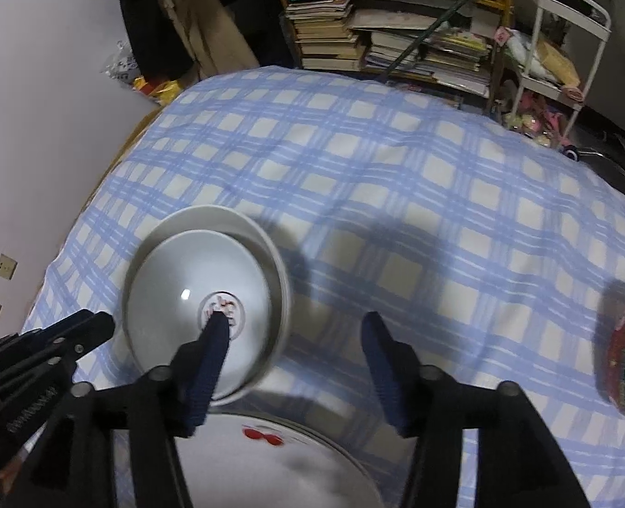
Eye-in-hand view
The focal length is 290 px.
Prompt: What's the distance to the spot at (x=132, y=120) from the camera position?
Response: The depth is 0.919 m.

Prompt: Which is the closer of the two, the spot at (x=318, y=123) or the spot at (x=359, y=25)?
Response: The nearer one is the spot at (x=318, y=123).

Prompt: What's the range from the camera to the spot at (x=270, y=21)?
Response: Maybe 0.731 m.

